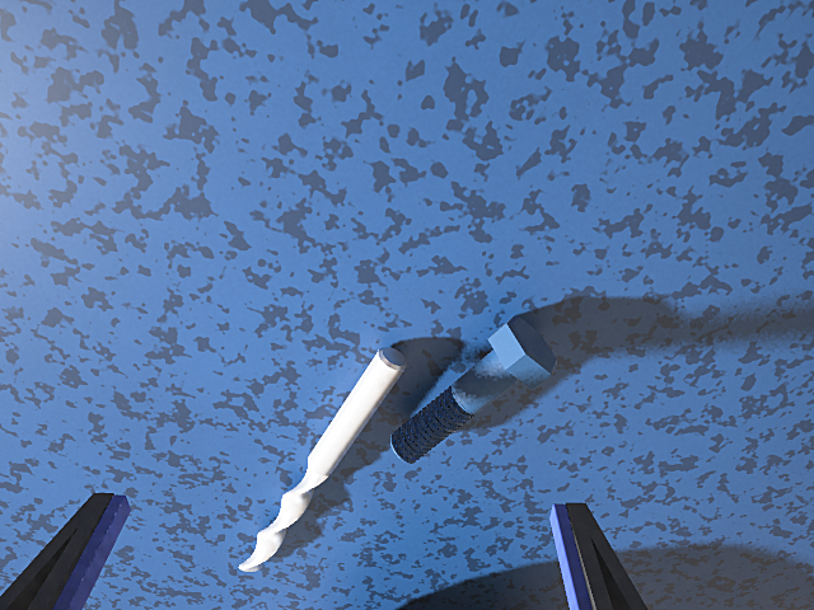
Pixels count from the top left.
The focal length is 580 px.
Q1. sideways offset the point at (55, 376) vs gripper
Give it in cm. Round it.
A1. 6 left

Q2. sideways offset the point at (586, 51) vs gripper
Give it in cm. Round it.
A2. 4 right

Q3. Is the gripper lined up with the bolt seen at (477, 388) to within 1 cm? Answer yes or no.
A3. No.

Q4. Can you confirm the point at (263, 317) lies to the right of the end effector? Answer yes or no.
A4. No.

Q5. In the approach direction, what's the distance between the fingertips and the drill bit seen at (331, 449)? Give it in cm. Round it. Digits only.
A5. 2

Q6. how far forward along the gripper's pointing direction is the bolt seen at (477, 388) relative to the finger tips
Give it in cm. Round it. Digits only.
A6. 2

